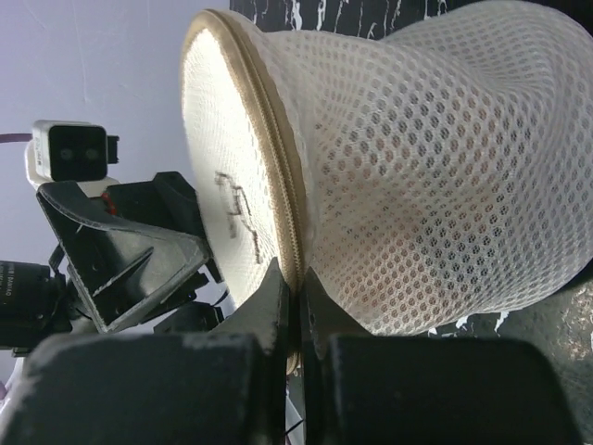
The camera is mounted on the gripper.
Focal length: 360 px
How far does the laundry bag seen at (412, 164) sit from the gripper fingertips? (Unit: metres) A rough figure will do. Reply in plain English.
0.06m from the fingertips.
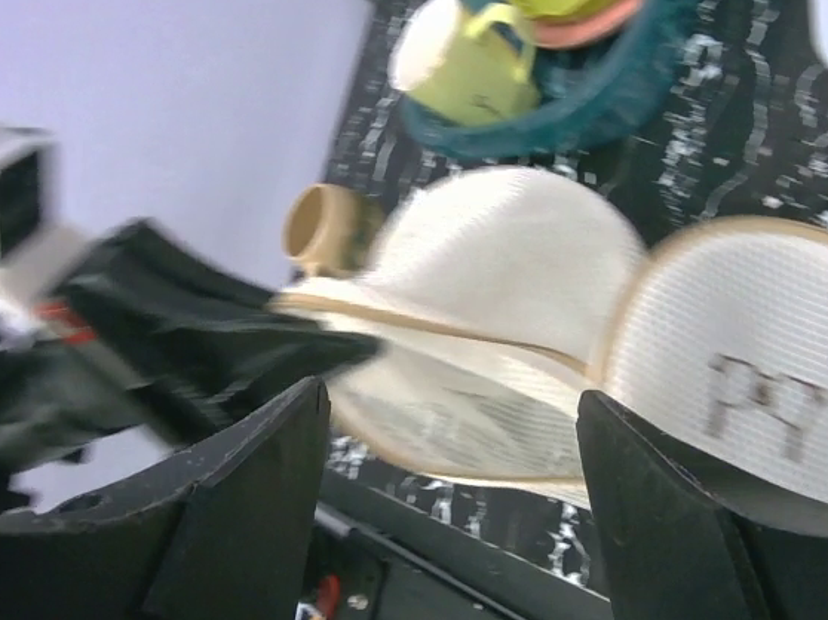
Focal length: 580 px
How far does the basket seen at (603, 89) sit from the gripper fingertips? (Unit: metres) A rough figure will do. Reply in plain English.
0.29m from the fingertips.
